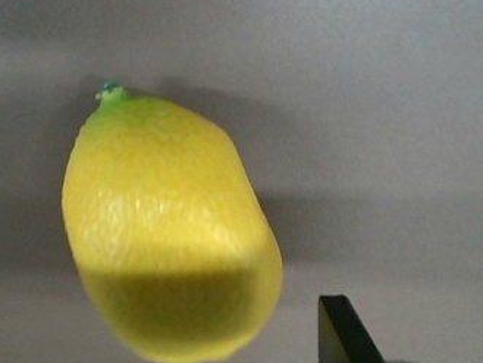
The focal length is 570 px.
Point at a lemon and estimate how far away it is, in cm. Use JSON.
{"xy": [172, 238], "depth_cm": 15.8}
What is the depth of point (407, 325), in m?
0.22
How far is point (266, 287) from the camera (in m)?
0.17
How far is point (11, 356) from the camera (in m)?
0.23
